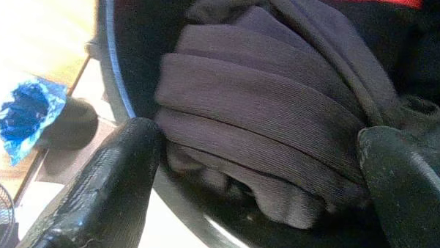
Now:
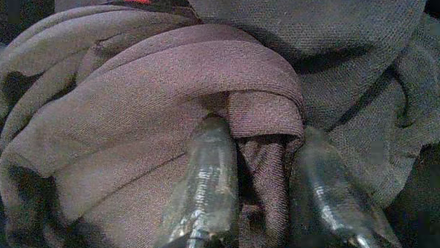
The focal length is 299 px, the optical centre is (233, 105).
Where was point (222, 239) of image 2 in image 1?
on the gripper
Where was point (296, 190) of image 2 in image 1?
on the gripper
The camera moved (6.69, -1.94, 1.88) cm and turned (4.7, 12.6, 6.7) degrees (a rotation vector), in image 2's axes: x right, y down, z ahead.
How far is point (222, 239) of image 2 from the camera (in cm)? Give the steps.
In image 1: it moves with the camera, so can't triangulate
Depth ≈ 5.5 cm
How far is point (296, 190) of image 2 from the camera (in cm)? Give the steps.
In image 1: it moves with the camera, so can't triangulate
Depth ≈ 7.3 cm
